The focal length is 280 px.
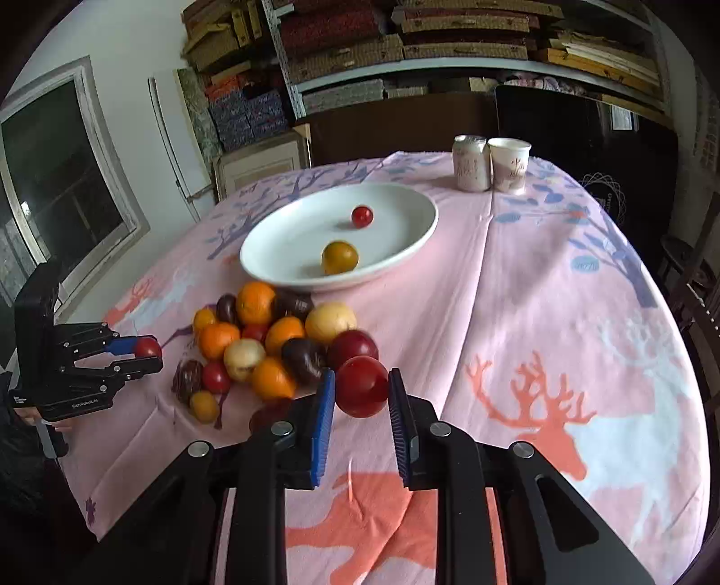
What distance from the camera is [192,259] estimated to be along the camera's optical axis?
0.446 m

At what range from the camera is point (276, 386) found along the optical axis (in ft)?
0.624

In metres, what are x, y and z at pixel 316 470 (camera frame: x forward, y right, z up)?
(0.063, -0.012, -0.043)

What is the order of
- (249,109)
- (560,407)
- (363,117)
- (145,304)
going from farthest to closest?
(249,109), (363,117), (145,304), (560,407)

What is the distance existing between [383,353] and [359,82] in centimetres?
132.7

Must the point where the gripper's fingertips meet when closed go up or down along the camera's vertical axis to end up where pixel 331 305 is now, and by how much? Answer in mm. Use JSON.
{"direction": "up", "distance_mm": 37}

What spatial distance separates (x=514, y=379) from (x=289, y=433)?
167 mm

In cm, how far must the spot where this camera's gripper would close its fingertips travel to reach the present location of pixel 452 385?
8.6

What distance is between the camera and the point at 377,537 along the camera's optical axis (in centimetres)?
11.9

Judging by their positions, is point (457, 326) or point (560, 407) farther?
point (457, 326)

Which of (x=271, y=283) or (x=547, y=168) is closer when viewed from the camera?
(x=271, y=283)

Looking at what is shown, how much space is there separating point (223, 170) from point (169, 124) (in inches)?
18.33

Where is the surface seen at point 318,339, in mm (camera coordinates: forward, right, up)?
(221, -35, -26)

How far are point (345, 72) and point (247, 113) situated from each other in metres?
0.645

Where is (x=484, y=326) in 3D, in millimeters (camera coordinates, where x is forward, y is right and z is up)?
(214, 102, -16)

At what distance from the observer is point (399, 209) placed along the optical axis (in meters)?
0.376

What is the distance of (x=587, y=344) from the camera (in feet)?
0.558

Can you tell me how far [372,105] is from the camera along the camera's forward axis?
3.233 feet

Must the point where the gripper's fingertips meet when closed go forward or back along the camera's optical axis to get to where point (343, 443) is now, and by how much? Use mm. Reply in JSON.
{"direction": "forward", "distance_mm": 41}

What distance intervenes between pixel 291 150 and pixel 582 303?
4.436 ft

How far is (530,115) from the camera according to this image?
2.362 ft

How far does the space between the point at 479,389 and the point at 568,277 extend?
159mm

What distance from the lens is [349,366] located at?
0.126 metres

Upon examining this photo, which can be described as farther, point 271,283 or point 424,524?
point 271,283

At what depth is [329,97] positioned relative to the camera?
40.75 inches

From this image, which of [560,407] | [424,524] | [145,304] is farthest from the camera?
[145,304]

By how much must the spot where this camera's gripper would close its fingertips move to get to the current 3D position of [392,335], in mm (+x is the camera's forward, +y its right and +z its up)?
(104, 24, 12)
